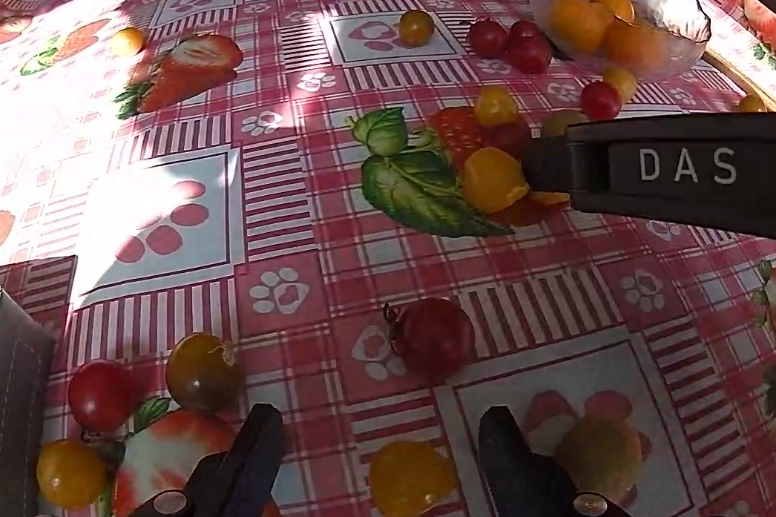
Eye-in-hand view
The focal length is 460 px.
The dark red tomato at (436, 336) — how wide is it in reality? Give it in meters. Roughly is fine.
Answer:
Close to 0.02 meters.
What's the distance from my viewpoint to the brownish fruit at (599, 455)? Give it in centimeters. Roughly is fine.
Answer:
The camera is 10 centimeters from the brownish fruit at (599, 455).
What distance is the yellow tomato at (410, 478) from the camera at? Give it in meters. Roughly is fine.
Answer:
It's roughly 0.10 meters from the lens.
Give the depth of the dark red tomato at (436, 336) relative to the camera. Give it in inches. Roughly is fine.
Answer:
I'd say 5 inches.
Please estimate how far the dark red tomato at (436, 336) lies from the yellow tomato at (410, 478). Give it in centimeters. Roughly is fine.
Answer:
That's roughly 4 centimeters.
